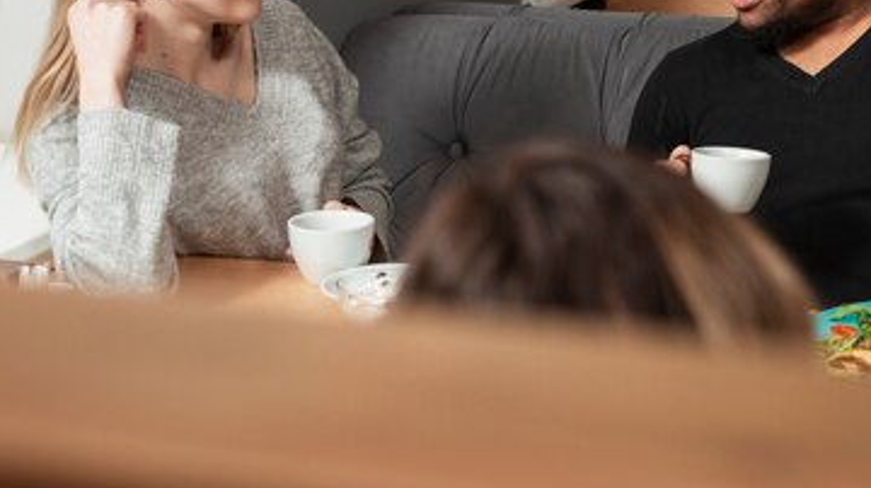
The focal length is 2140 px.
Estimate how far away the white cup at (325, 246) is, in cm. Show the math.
Endpoints: (286, 230), (376, 230)
Physical size ≈ 8.3 cm
Apparent size = 376 − 286 = 90 px
Depth = focal length × physical size ÷ apparent size = 2140 × 8.3 ÷ 90 = 197.4 cm
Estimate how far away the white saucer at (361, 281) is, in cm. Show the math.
Endpoints: (319, 285), (400, 280)
Physical size ≈ 7.6 cm
Apparent size = √((400 − 319)² + (285 − 280)²) = 81 px
Depth = focal length × physical size ÷ apparent size = 2140 × 7.6 ÷ 81 = 200.8 cm
